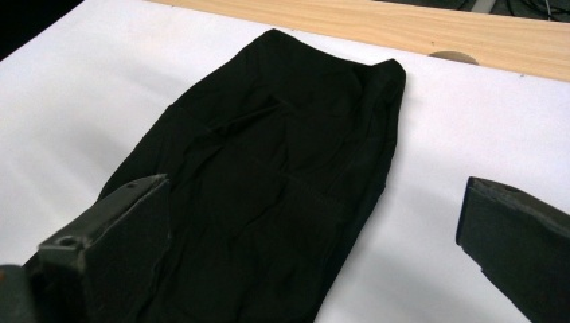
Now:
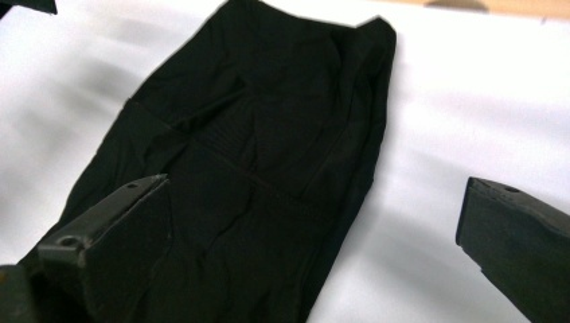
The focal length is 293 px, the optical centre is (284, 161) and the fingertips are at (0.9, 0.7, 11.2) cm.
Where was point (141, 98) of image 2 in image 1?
[184, 105]
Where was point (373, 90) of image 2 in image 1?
[387, 115]
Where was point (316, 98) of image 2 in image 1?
[339, 118]
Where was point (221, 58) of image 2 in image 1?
[255, 79]
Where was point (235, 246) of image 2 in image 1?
[264, 232]
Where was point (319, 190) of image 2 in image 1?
[341, 189]
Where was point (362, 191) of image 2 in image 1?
[376, 193]
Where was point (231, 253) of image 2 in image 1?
[260, 238]
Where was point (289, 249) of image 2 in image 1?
[313, 237]
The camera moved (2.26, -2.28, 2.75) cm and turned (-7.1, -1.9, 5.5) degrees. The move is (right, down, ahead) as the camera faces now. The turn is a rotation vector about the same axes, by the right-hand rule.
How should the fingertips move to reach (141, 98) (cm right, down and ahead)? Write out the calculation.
Same point in image 1: (184, 105)
Lens distortion: small
With the camera's turn undone = (184, 105) rotated by (7.1, 1.9, -5.5) degrees = (185, 77)
Parallax in x = 185 - 141 = 44 px
Pixels from centre = 185 - 284 = -99 px
Depth = (focal length * move right - pixels from centre * move ahead) / parallax = (293 * 2.26 - (-99) * 2.75) / 44 = (662.18 - (-272.25)) / 44 = 934.43 / 44 = 21.2 cm
Right of the camera = (x - centre x) * depth / focal length = (141 - 284) * 21.2 / 293 = -10.3 cm
Down from the camera = (y - centre y) * depth / focal length = (98 - 161) * 21.2 / 293 = -4.6 cm
Offset = (right, down, depth) - fingertips = (-10.3, -4.6, 21.2) - (0.9, 0.7, 11.2) = (-11.2, -5.3, 10.0) cm
Between the fingers? no
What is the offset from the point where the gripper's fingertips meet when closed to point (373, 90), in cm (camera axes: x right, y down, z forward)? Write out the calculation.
Same point in image 1: (387, 115)
Lens distortion: small
With the camera's turn undone = (387, 115) rotated by (7.1, 1.9, -5.5) degrees = (394, 65)
Parallax in y = 65 - 90 = -25 px
Pixels from centre = 65 - 161 = -96 px
Depth = (focal length * move down - pixels from centre * move ahead) / parallax = (293 * (-2.28) - (-96) * 2.75) / (-25) = (-668.04 - (-264)) / (-25) = -404.04 / (-25) = 16.2 cm
Right of the camera = (x - centre x) * depth / focal length = (373 - 284) * 16.2 / 293 = 4.9 cm
Down from the camera = (y - centre y) * depth / focal length = (90 - 161) * 16.2 / 293 = -3.9 cm
Offset = (right, down, depth) - fingertips = (4.9, -3.9, 16.2) - (0.9, 0.7, 11.2) = (4.0, -4.6, 5.0) cm
Between the fingers? no
